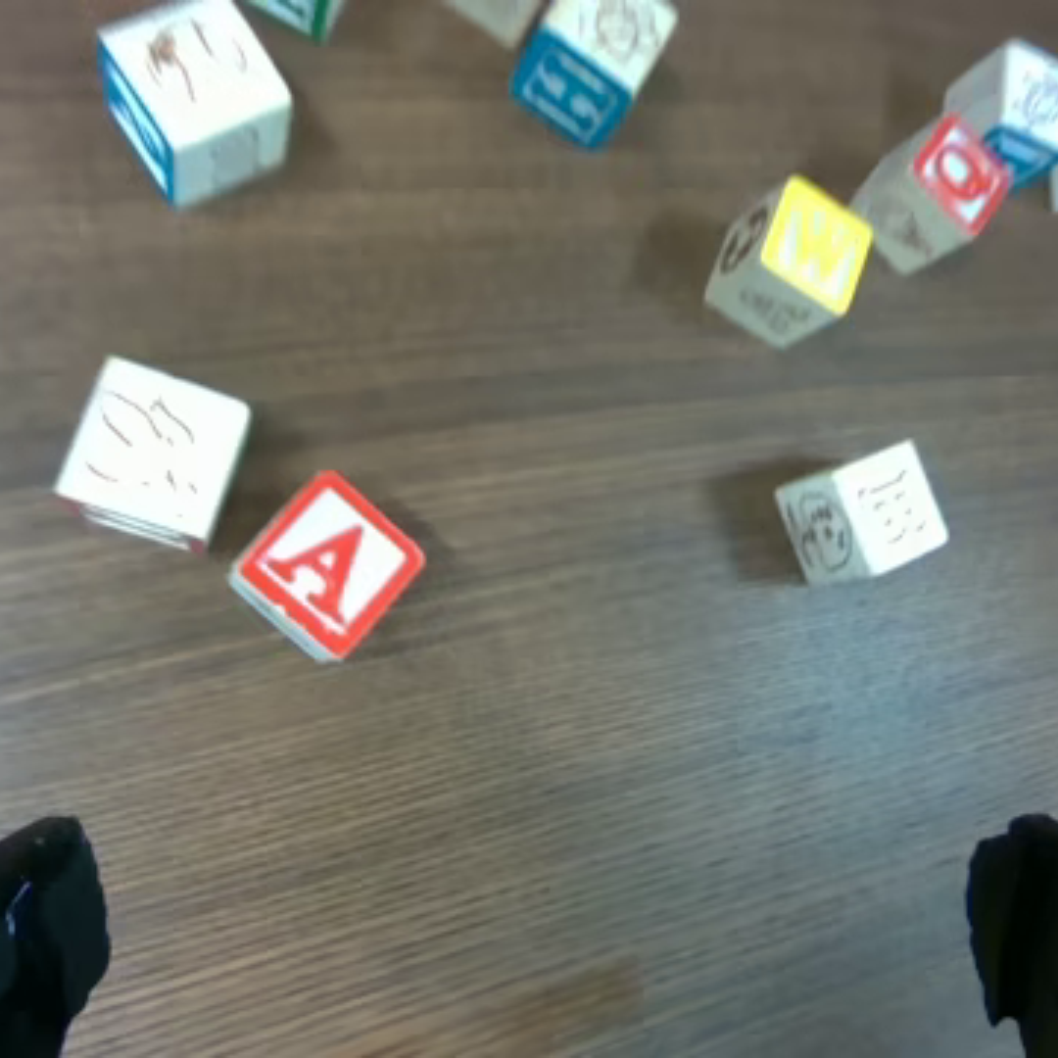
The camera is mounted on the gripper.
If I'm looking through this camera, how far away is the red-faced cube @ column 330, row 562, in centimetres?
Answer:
20.1 centimetres
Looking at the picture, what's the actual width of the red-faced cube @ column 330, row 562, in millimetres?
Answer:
29 millimetres
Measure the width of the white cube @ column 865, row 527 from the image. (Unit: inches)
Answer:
1.5 inches
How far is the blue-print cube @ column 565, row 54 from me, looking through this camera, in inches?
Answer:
9.7 inches
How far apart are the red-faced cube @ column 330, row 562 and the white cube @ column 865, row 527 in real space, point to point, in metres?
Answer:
0.139 metres
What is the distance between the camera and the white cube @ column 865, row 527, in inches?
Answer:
9.9 inches
